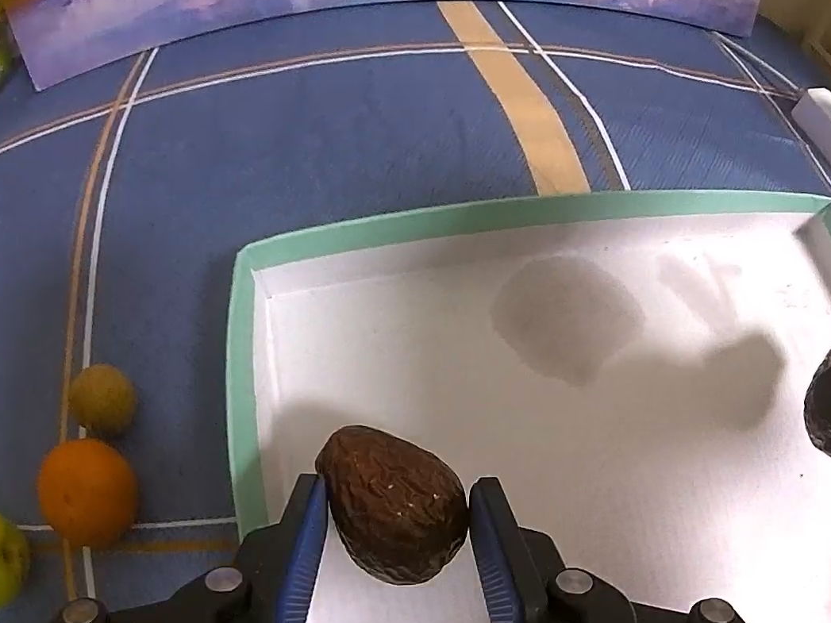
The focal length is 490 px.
from the camera's view, the dark brown wrinkled avocado is, relative to the yellow-green fruit at (103, 398), on the right.
The way the dark brown wrinkled avocado must go, vertically in the frame, to land at the yellow-green fruit at (103, 398) is up.
